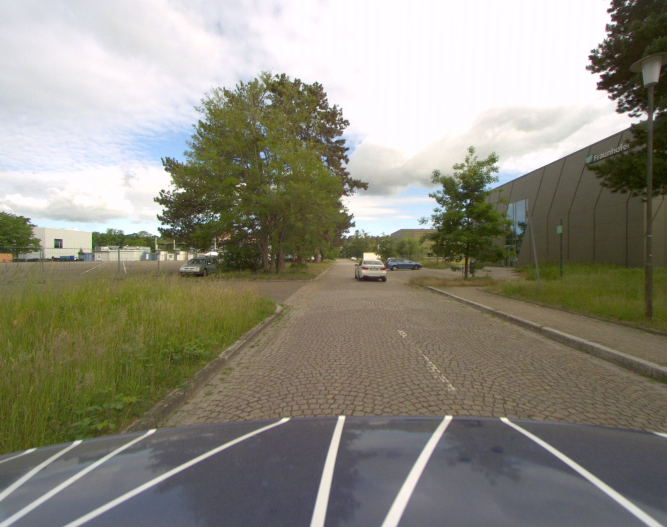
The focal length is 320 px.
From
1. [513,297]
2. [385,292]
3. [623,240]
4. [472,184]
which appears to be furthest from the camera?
[623,240]

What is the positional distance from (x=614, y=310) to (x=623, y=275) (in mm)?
14183

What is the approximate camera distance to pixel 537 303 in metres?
9.71

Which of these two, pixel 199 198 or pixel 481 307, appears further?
pixel 199 198

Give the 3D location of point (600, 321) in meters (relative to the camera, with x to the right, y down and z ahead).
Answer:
(6.16, 1.34, 7.14)

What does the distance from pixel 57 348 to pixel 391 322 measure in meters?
6.33

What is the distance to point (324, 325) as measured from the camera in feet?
26.1

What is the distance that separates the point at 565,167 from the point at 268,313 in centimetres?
3004

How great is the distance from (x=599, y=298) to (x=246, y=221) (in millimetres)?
19365

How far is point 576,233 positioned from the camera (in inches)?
1005

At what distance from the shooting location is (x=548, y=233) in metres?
28.9

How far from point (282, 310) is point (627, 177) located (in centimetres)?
1254

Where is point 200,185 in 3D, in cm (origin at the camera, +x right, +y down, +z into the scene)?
(-944, -552, 2267)

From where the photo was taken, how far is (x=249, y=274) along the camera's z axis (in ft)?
69.5

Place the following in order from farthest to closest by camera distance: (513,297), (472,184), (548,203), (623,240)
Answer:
(548,203)
(623,240)
(472,184)
(513,297)

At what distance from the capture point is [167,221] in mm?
28902

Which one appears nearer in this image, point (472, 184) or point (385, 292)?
point (385, 292)

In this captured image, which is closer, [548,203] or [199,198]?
[199,198]

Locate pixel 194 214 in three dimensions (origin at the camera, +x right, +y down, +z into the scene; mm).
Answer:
(-11727, -4131, 27004)

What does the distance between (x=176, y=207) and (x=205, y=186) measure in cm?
621

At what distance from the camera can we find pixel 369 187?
112 ft

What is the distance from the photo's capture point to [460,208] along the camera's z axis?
752 inches

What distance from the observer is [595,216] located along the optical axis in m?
23.4
